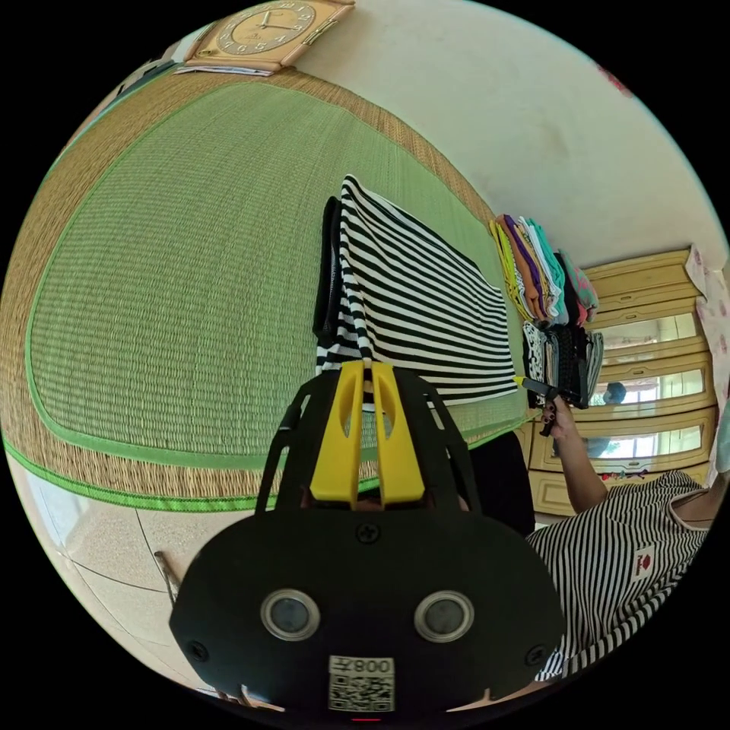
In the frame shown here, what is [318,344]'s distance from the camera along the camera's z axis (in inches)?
9.90

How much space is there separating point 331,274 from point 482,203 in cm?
111.7

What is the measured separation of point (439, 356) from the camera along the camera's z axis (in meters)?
0.388

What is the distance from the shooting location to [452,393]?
1.322ft

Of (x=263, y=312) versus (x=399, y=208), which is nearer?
(x=263, y=312)

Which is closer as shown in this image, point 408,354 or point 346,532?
point 346,532

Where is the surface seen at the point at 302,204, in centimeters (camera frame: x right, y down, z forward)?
(-9.6, -24.7, 25.2)

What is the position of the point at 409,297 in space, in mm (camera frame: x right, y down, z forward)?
(73, -127, 351)

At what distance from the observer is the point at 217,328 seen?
0.186 meters

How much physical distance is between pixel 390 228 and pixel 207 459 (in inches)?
17.24

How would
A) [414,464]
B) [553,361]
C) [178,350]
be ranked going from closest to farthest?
[414,464], [178,350], [553,361]

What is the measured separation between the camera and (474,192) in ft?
2.527

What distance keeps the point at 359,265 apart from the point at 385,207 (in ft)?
0.542

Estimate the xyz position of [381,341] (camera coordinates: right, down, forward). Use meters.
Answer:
(0.021, -0.045, 0.311)

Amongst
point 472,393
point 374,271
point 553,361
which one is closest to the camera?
point 374,271

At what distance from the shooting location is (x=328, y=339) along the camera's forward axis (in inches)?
9.66

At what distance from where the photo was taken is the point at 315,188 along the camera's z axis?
0.266 metres

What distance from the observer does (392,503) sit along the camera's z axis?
0.202 ft

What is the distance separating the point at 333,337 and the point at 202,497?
9.03 inches

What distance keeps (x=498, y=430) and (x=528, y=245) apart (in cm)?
80.4

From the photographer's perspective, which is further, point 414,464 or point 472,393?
point 472,393

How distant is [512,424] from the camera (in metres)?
0.626

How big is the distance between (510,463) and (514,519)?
169 mm
